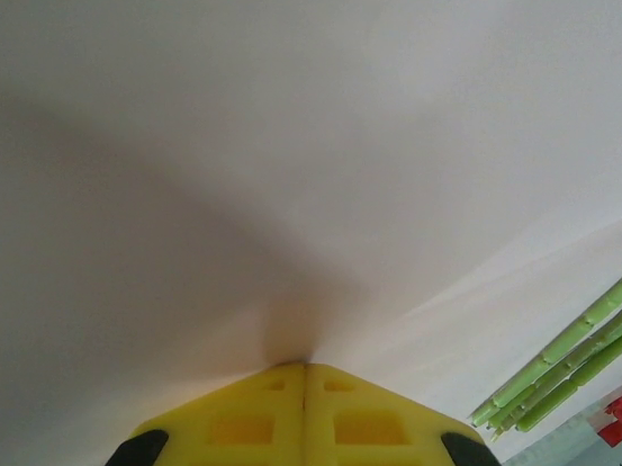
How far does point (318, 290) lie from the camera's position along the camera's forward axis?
0.08 meters

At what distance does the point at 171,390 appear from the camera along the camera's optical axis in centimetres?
7.8

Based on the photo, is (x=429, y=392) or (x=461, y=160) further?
(x=429, y=392)

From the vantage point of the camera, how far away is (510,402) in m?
0.19

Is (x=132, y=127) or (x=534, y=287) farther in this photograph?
(x=534, y=287)

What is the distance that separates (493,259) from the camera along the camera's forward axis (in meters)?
0.10

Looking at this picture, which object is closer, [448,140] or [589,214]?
[448,140]

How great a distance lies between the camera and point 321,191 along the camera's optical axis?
2.45 inches

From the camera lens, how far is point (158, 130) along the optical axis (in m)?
0.04

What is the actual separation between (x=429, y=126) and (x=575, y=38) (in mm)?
26

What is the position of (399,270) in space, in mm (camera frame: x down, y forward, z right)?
(7, 86, 17)

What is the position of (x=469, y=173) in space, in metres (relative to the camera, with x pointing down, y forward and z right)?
(-0.010, 0.076, 0.027)

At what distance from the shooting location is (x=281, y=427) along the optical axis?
6.7 centimetres

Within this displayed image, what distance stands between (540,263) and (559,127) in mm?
48

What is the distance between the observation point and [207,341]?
73 mm

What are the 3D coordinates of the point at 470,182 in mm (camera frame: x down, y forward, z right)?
(-9, 78, 28)

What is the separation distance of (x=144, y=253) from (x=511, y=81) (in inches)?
2.26

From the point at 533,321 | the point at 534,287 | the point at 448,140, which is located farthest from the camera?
the point at 533,321

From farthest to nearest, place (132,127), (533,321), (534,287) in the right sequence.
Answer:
(533,321)
(534,287)
(132,127)

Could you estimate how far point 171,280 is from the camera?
0.199ft

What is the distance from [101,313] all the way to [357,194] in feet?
0.13

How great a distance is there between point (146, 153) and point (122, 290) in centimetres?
2.1

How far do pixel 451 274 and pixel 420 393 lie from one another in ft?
0.20
